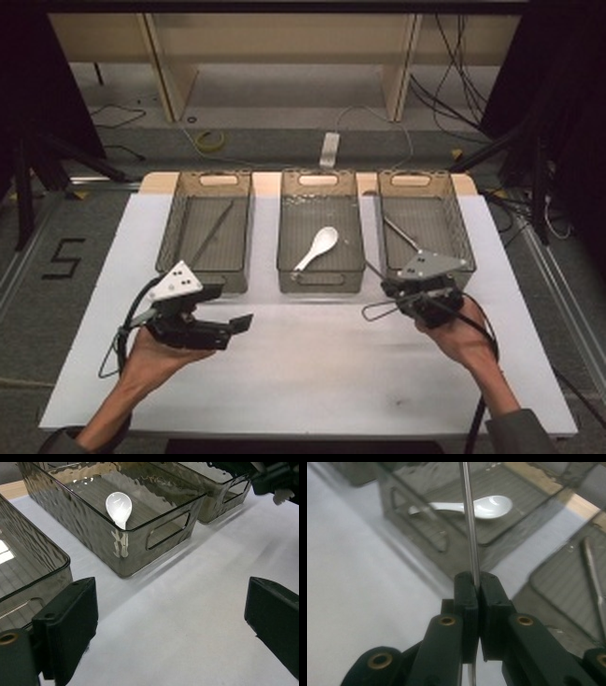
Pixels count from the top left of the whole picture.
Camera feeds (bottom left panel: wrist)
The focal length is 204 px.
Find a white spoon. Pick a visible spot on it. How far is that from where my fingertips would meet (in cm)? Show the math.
Where the fingertips would meet: at (173, 587), depth ≈ 11.4 cm
White spoon: at (118, 507), depth ≈ 33.0 cm
Forward = object depth - fingertip depth = 33.0 - 11.4 = 21.6 cm
Right of the fingertips ≈ -7.1 cm
Down from the fingertips ≈ -11.7 cm
Distance = √(forward² + right² + down²) = √(21.6² + (-7.1)² + (-11.7)²) = 25.6 cm
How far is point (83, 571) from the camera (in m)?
0.257
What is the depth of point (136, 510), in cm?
36.0
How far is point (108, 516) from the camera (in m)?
0.336
